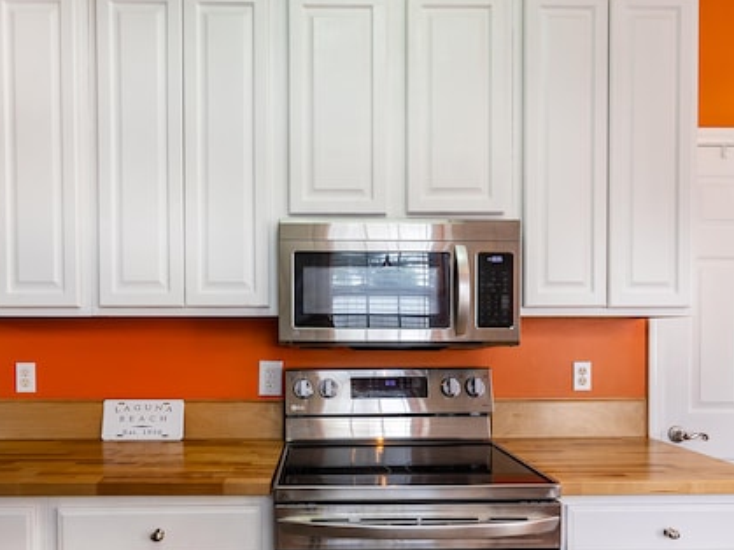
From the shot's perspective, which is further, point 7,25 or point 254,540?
point 7,25

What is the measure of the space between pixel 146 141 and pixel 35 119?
0.36 m

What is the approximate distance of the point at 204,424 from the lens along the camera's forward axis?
2212mm

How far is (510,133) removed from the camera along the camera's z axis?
2.07 metres

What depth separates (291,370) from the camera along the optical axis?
2196 millimetres

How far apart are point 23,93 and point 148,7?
1.60ft

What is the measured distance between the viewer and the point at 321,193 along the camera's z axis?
6.57ft

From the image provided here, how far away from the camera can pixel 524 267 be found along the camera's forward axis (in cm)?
205

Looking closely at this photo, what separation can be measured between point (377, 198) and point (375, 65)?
17.0 inches

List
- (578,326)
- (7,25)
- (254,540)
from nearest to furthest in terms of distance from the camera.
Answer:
1. (254,540)
2. (7,25)
3. (578,326)

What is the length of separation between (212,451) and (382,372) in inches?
26.0

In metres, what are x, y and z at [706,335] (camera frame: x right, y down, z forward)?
(1.32, 0.24, 2.45)

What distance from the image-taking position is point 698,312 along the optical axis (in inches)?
96.2

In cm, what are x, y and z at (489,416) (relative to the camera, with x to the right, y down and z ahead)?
(45, 52, 224)

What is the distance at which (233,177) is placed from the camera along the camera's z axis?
6.48ft

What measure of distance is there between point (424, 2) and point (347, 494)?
1564 millimetres

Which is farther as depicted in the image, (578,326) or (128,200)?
(578,326)

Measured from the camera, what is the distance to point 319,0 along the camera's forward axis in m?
2.03

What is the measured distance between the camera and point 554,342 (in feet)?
7.78

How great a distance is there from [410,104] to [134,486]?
1440 mm

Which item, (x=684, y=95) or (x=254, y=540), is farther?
(x=684, y=95)

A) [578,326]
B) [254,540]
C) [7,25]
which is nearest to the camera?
[254,540]

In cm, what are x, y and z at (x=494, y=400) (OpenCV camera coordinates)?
(48, 48, 232)
